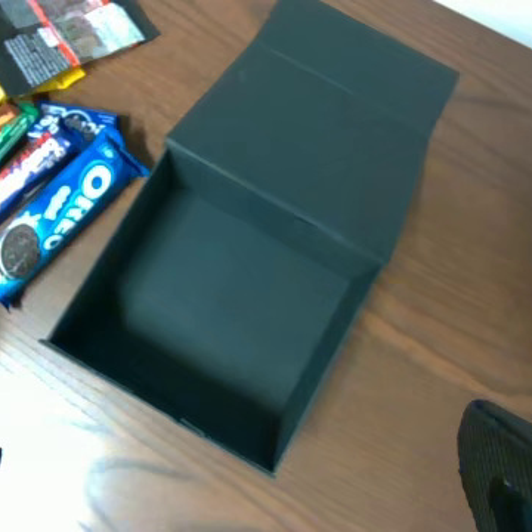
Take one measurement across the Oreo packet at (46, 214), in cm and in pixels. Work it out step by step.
Physical span: about 4.7 cm
Opposite edges: (32, 200), (72, 240)
Span in pixels = sqrt((72 - 32)^2 + (240 - 200)^2) = 57 px
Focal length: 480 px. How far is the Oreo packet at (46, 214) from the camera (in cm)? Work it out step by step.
Depth = focal length * physical span / span in pixels = 480 * 4.7 / 57 = 39.6 cm
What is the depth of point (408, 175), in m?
0.43
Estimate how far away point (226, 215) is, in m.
0.45
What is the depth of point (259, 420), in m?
0.42
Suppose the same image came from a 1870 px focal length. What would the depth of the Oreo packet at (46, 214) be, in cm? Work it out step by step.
Depth = focal length * physical span / span in pixels = 1870 * 4.7 / 57 = 154.2 cm
